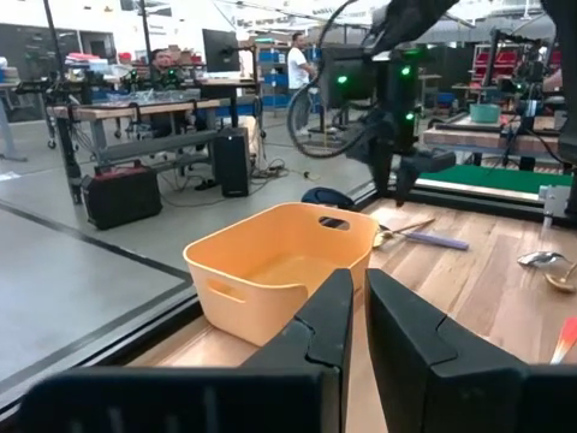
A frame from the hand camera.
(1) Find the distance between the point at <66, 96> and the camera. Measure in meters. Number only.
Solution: 3.27
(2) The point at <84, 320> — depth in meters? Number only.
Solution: 1.97
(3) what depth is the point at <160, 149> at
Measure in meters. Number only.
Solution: 3.52
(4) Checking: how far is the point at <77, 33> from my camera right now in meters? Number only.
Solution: 4.54
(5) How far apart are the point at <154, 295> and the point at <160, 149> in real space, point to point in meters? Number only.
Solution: 1.74
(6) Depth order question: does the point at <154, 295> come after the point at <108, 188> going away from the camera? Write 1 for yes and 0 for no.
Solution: 0
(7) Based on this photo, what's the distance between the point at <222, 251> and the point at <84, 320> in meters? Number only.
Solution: 1.85
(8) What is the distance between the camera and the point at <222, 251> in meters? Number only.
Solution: 0.43
